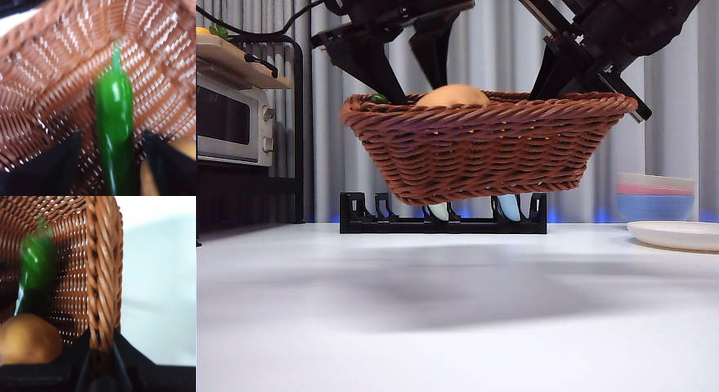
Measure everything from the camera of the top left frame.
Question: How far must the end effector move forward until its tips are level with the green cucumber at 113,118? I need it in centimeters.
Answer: The green cucumber at 113,118: 6.1 cm.

